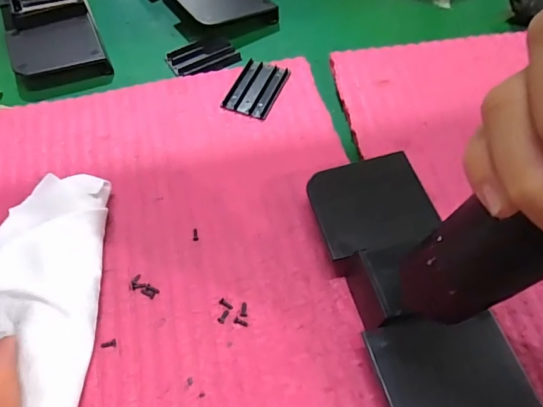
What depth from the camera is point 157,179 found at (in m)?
0.308

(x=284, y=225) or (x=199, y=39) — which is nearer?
(x=284, y=225)

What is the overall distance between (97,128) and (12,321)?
0.149 metres

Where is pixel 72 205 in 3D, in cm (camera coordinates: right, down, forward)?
(-11.9, 0.1, 26.8)

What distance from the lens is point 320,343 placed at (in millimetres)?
253

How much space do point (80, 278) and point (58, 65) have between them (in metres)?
0.196

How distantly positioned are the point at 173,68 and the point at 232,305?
0.211 meters

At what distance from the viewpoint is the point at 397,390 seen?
22.3 cm

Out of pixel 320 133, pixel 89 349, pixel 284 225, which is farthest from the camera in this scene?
pixel 320 133

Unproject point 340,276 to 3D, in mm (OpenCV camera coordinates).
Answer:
(40, 43, 274)

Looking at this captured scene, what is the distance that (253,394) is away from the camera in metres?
0.239

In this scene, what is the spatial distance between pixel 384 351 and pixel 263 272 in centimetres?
8.0

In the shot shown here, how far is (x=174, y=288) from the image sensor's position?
0.874ft

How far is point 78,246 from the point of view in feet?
0.845

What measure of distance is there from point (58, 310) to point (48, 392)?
0.041 meters

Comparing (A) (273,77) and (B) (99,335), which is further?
(A) (273,77)

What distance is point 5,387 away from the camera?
0.682 feet

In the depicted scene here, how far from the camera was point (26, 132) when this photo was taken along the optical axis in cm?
32.5

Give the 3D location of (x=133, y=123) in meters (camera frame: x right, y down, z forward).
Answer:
(-0.101, -0.059, 0.332)

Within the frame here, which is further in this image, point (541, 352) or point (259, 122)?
point (259, 122)

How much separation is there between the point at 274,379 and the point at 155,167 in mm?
159

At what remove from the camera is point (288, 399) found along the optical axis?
23.8cm

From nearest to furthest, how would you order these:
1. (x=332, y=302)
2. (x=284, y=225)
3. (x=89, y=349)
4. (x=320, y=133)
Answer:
(x=89, y=349) < (x=332, y=302) < (x=284, y=225) < (x=320, y=133)
